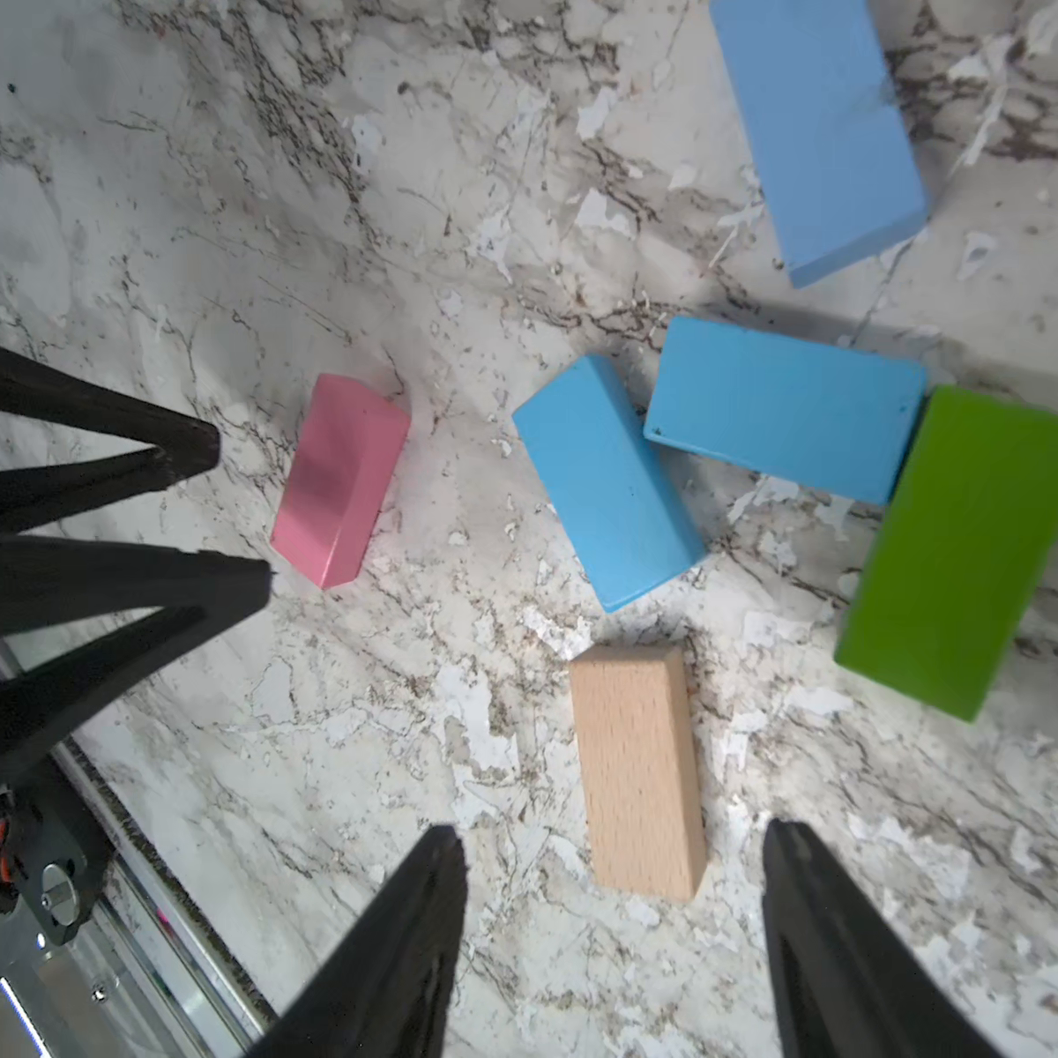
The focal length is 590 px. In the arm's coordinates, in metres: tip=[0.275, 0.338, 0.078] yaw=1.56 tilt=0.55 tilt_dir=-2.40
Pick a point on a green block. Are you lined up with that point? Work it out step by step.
Green block: at (998, 460)
Where the gripper would land: (709, 705)
Error right in the picture: about 0.061 m
Error up in the picture: about 0.062 m
Picture right, in the arm's axes = (cos(yaw), sin(yaw)) = (cos(1.56), sin(1.56)) = (0.011, 1.000)
Picture up, in the arm's axes = (-sin(yaw), cos(yaw)) = (-1.000, 0.011)
Move = error right * picture right + error up * picture up = 0.061 * (0.011, 1.000) + 0.062 * (-1.000, 0.011) = (-0.061, 0.062) m
New position = tip + move = (0.275, 0.338) + (-0.061, 0.062) = (0.214, 0.400) m
Length of the move = sqrt((-0.061)^2 + 0.062^2) = 0.087 m
Lined up (within 0.02 m)? 0.087 >= 0.02, so no
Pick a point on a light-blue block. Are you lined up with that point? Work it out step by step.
Light-blue block: at (616, 501)
Where the gripper would land: (709, 705)
Error right in the picture: about -0.021 m
Error up in the picture: about 0.052 m
Picture right, in the arm's axes = (cos(yaw), sin(yaw)) = (cos(1.56), sin(1.56)) = (0.011, 1.000)
Picture up, in the arm's axes = (-sin(yaw), cos(yaw)) = (-1.000, 0.011)
Move = error right * picture right + error up * picture up = -0.021 * (0.011, 1.000) + 0.052 * (-1.000, 0.011) = (-0.052, -0.020) m
New position = tip + move = (0.275, 0.338) + (-0.052, -0.020) = (0.223, 0.318) m
Length of the move = sqrt((-0.052)^2 + (-0.020)^2) = 0.056 m
Lined up (within 0.02 m)? 0.056 >= 0.02, so no
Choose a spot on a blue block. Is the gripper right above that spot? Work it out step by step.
Blue block: at (799, 409)
Where the gripper would land: (709, 705)
Error right in the picture: about 0.023 m
Error up in the picture: about 0.072 m
Picture right, in the arm's axes = (cos(yaw), sin(yaw)) = (cos(1.56), sin(1.56)) = (0.011, 1.000)
Picture up, in the arm's axes = (-sin(yaw), cos(yaw)) = (-1.000, 0.011)
Move = error right * picture right + error up * picture up = 0.023 * (0.011, 1.000) + 0.072 * (-1.000, 0.011) = (-0.072, 0.024) m
New position = tip + move = (0.275, 0.338) + (-0.072, 0.024) = (0.203, 0.362) m
Length of the move = sqrt((-0.072)^2 + 0.024^2) = 0.076 m
Lined up (within 0.02 m)? 0.076 >= 0.02, so no
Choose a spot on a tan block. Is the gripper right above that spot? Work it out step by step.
Tan block: at (628, 681)
Where the gripper would land: (709, 705)
Error right in the picture: about -0.018 m
Error up in the picture: about 0.008 m
Picture right, in the arm's axes = (cos(yaw), sin(yaw)) = (cos(1.56), sin(1.56)) = (0.011, 1.000)
Picture up, in the arm's axes = (-sin(yaw), cos(yaw)) = (-1.000, 0.011)
Move = error right * picture right + error up * picture up = -0.018 * (0.011, 1.000) + 0.008 * (-1.000, 0.011) = (-0.008, -0.018) m
New position = tip + move = (0.275, 0.338) + (-0.008, -0.018) = (0.267, 0.320) m
Length of the move = sqrt((-0.008)^2 + (-0.018)^2) = 0.01970 m
Lined up (within 0.02 m)? 0.01970 < 0.02, so yes
